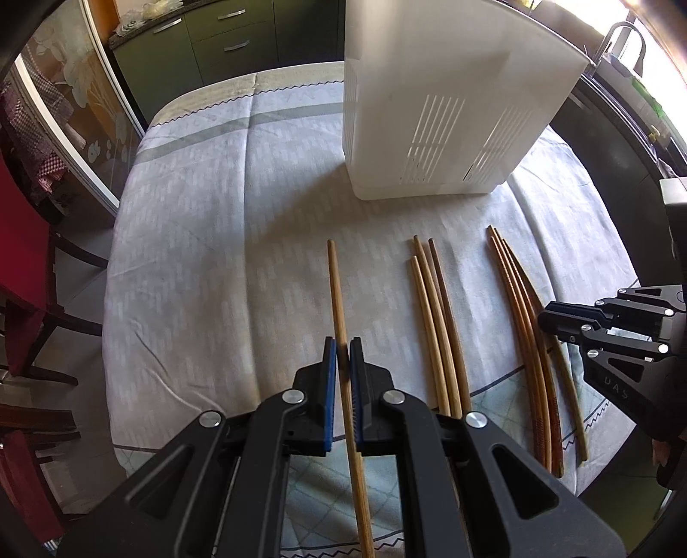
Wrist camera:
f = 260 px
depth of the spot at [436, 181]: 17.7 cm
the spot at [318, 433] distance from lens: 6.7 cm
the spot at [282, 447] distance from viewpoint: 6.3 cm
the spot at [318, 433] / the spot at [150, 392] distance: 14.8 cm
